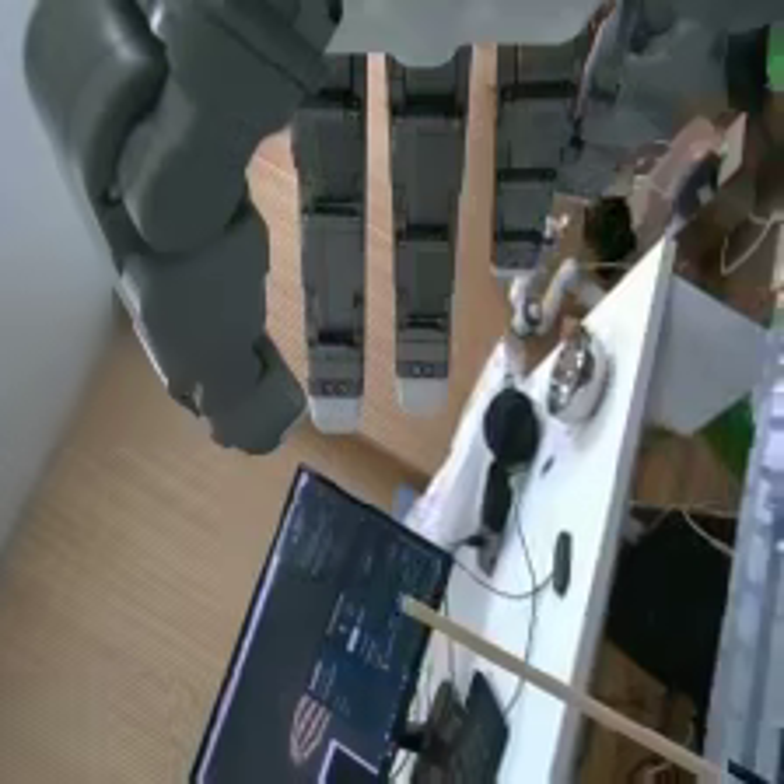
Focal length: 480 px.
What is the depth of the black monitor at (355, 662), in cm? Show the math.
Actual size ~ 31.9 cm
Edge pixels: (247, 624), (415, 684)
Size in pixels = sqrt((415 - 247)**2 + (684 - 624)**2) = 178 px
Distance from the camera = focal length * actual size / size in pixels = 480 * 31.9 / 178 = 86.0 cm
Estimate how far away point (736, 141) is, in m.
1.726
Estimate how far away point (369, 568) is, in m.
0.882
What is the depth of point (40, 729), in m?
2.256
